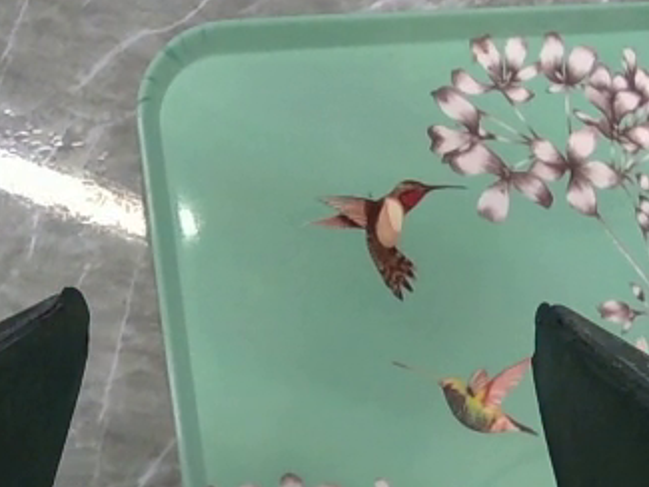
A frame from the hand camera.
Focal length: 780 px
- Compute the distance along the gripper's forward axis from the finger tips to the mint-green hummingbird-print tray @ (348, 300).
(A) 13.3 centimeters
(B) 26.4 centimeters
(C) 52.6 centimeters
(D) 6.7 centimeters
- (A)
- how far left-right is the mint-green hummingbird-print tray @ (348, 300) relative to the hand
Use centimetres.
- right by 0.9 centimeters
